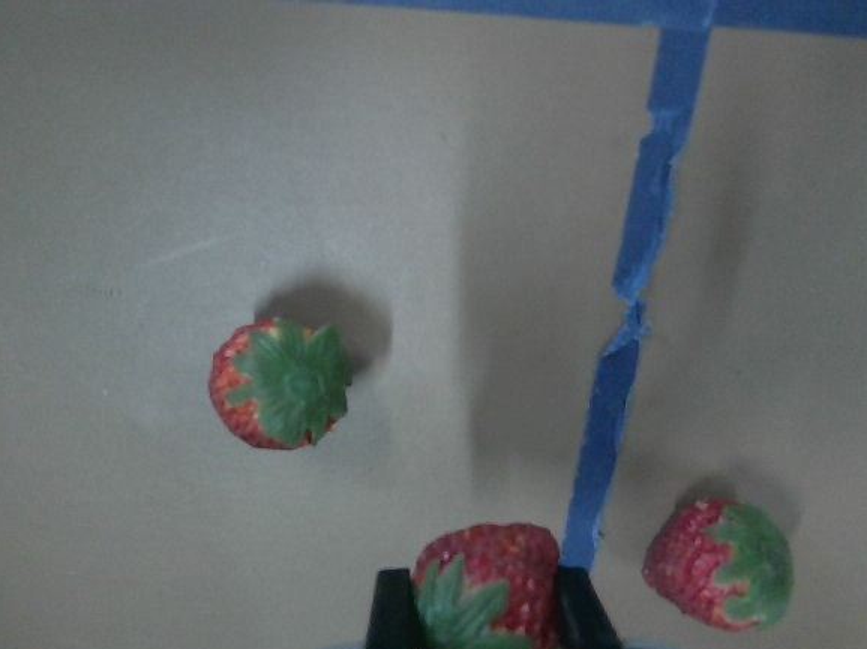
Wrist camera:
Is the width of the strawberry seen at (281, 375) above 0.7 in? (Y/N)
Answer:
Y.
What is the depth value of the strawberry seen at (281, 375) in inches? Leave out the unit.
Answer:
5.8
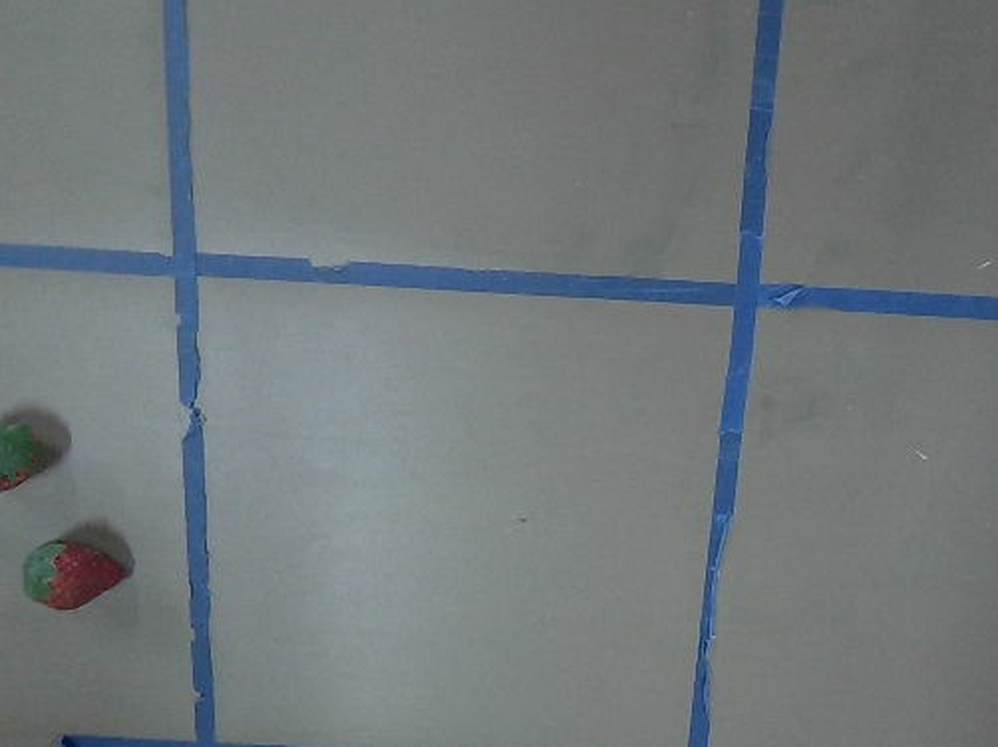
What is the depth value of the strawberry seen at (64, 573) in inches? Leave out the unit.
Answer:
15.8
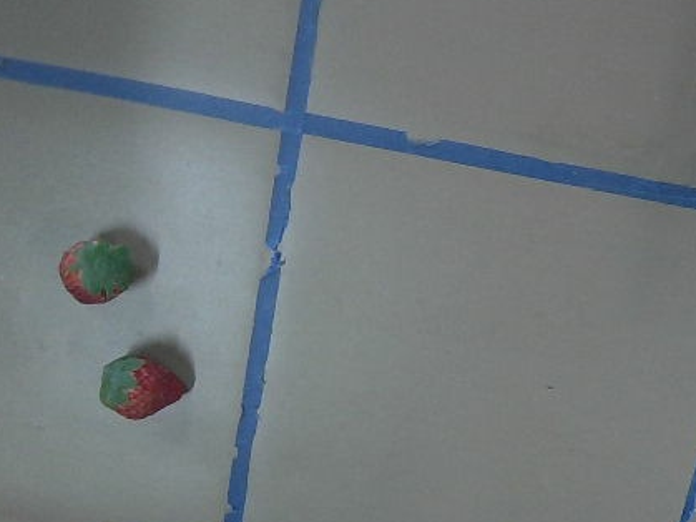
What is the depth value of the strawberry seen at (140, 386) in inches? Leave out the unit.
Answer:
14.4
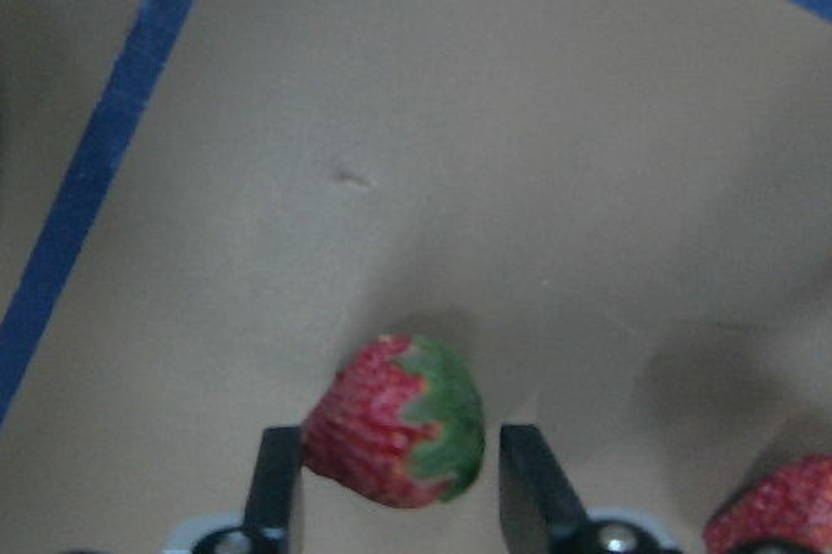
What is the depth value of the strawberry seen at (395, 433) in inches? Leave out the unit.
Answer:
5.6
